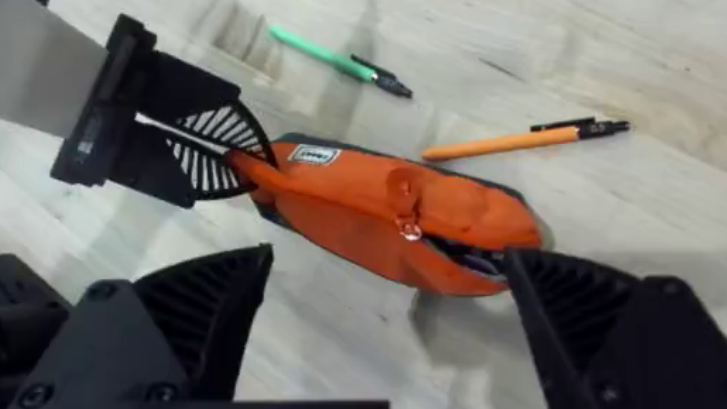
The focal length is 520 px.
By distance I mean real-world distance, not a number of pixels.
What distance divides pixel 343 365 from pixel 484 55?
26.7 centimetres

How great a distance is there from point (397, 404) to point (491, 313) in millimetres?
101

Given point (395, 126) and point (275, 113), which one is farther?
point (275, 113)

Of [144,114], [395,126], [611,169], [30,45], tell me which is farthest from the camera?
[395,126]

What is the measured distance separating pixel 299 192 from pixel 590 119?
0.21 metres

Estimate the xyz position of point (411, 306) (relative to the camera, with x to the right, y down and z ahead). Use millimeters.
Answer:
(37, 79, 395)

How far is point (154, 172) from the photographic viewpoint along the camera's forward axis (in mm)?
328

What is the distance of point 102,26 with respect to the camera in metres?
0.54

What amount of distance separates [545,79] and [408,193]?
150 millimetres

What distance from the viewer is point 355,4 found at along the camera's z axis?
43.8 centimetres

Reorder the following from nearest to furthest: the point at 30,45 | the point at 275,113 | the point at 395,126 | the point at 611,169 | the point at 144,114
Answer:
1. the point at 30,45
2. the point at 144,114
3. the point at 611,169
4. the point at 395,126
5. the point at 275,113

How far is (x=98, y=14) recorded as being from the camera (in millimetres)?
542

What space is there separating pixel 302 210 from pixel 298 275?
91mm

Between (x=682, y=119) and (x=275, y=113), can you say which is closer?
(x=682, y=119)

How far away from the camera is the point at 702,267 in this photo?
1.076 ft

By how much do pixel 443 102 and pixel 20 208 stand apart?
0.46m

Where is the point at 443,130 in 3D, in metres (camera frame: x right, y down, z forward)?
(0.062, -0.057, 0.399)

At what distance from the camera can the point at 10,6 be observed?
0.736ft

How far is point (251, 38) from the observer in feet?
1.55

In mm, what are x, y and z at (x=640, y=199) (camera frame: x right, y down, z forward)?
(189, -3, 345)

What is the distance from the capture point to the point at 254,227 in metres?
0.45

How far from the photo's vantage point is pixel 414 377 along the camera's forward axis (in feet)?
1.28
